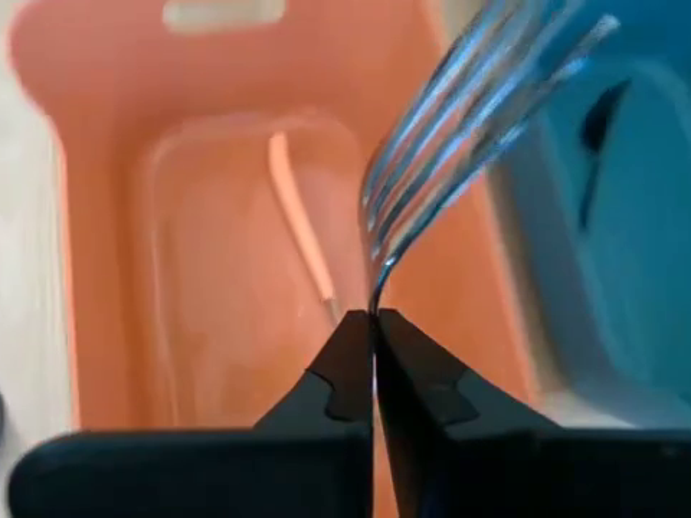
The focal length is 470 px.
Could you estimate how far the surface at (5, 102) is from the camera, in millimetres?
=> roughly 291 millimetres
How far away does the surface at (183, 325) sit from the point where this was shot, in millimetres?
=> roughly 270 millimetres
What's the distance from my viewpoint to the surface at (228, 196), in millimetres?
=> roughly 289 millimetres
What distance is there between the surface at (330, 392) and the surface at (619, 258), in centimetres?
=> roughly 30.4 centimetres
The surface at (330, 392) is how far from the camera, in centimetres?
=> roughly 6.8 centimetres
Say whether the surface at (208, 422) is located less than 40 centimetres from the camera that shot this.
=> yes
